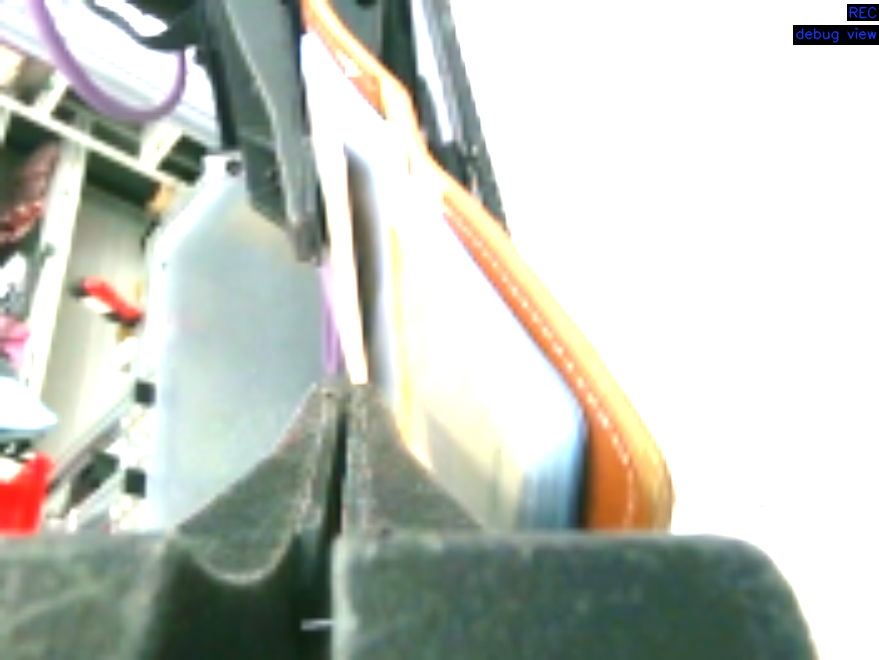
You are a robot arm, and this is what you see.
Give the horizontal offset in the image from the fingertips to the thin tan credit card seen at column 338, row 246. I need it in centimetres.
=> Left by 0.6 centimeters.
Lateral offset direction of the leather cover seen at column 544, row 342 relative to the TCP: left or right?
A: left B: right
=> B: right
